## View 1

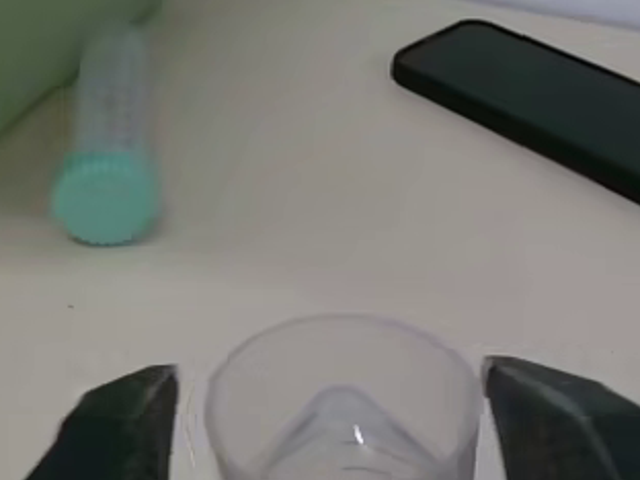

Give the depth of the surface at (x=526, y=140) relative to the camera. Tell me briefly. About 14 in from the camera.
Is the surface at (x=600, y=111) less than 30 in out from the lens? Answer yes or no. yes
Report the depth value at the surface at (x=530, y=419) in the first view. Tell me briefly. The depth is 3 in.
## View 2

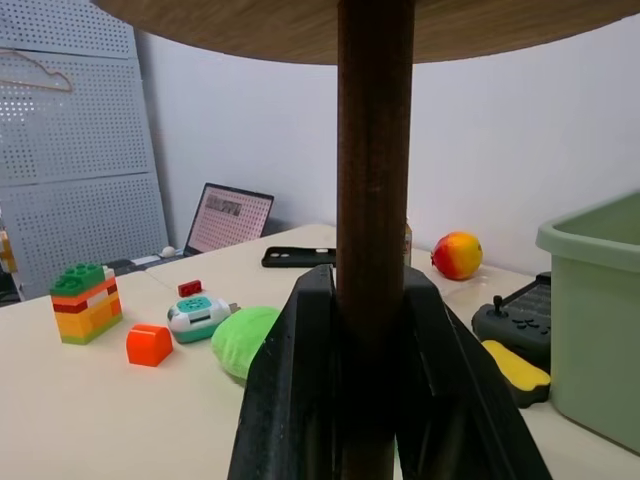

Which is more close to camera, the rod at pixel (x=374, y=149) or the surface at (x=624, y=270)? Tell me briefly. It's the rod at pixel (x=374, y=149).
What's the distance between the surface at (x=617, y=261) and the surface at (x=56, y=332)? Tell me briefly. Around 22 in.
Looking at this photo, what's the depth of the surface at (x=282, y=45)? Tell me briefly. Around 4 in.
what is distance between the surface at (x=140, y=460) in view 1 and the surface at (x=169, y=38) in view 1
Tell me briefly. My estimate is 15 in.
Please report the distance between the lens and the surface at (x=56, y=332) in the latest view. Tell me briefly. Close to 19 in.
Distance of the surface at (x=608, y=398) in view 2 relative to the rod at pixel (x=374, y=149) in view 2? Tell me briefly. Estimated: 13 in.
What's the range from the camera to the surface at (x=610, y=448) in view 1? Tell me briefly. It's roughly 3 in from the lens.
